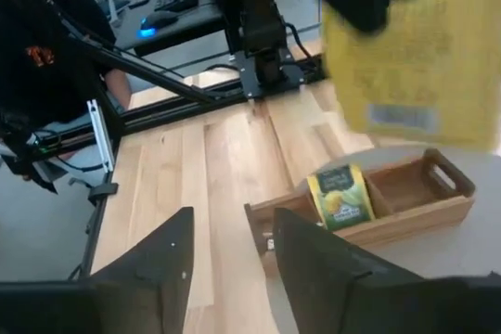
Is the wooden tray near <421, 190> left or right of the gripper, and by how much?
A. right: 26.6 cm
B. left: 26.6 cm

A

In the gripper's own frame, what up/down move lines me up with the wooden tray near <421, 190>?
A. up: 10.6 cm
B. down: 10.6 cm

B

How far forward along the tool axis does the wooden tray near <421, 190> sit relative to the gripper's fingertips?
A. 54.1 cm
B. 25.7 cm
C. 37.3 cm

B

